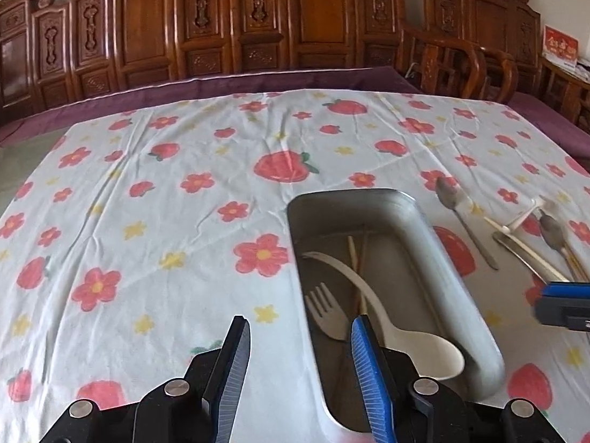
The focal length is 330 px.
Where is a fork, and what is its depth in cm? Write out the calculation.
Position in the image: (322, 304)
Endpoints: (311, 290), (345, 341)
Apparent size = √((345 - 311)² + (341 - 290)²) = 61 px
Physical size ≈ 4.8 cm
Depth = focal length · physical size / apparent size = 330 · 4.8 / 61 = 26.0 cm
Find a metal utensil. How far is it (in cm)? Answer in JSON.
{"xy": [447, 195], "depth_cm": 37.2}
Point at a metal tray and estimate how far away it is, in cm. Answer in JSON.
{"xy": [408, 268], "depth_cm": 30.1}
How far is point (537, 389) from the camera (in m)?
0.21
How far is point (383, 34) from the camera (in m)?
1.11
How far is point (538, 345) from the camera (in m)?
0.24
